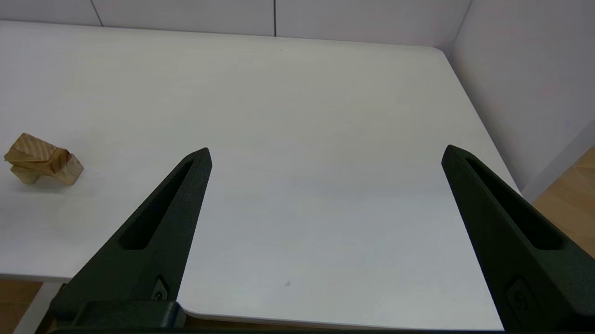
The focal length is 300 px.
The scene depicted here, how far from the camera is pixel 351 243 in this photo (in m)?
0.310

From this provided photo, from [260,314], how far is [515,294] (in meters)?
0.222

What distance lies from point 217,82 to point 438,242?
1.398ft

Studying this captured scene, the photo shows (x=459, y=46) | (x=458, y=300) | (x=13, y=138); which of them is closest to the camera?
(x=458, y=300)

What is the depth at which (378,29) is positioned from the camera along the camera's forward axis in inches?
25.17

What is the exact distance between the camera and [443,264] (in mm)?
297

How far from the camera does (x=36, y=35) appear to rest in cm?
63.8

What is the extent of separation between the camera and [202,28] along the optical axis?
0.666 meters

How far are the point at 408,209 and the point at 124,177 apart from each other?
34.1cm

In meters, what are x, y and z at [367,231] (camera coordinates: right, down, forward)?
(0.074, 0.065, 0.321)

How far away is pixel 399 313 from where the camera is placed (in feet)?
0.859

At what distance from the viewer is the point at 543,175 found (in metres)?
0.381

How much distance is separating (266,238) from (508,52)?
46.7cm

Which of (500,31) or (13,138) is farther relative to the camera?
(500,31)

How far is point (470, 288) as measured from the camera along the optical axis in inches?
11.03

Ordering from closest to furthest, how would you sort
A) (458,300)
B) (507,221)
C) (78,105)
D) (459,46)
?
(507,221) < (458,300) < (78,105) < (459,46)

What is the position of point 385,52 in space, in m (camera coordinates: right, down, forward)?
(0.182, -0.249, 0.631)

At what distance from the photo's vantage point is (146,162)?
1.256ft

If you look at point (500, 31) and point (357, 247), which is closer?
point (357, 247)

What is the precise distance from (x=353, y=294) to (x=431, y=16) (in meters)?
0.592

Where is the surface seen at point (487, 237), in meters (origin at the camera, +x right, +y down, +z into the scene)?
(0.057, 0.020, 0.090)

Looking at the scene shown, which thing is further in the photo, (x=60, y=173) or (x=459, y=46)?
(x=459, y=46)

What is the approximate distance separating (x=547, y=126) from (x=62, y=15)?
937 mm
